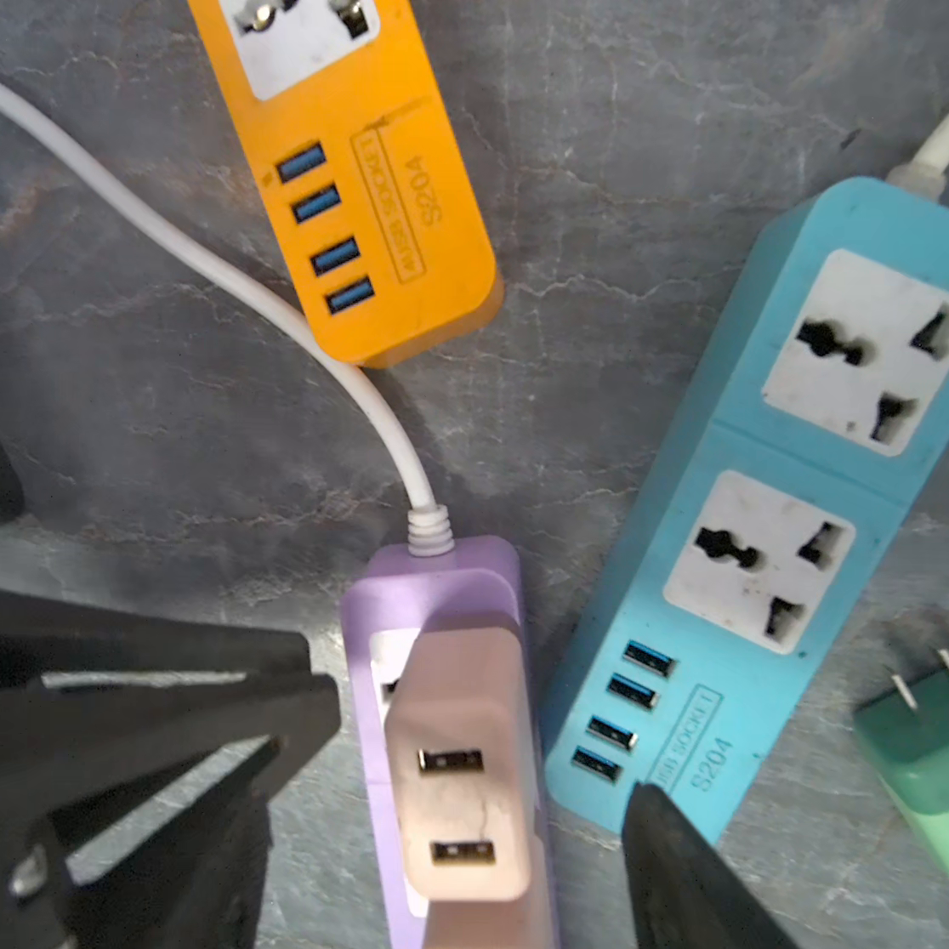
In a horizontally mirrored copy of this shot, the blue power strip located at x=768, y=495 sits on which side of the purple power strip located at x=431, y=574, right or left? Answer: left
Asked which side of the blue power strip located at x=768, y=495 the orange power strip located at x=379, y=222 is on, which answer would be a lie, right or left? Answer: right
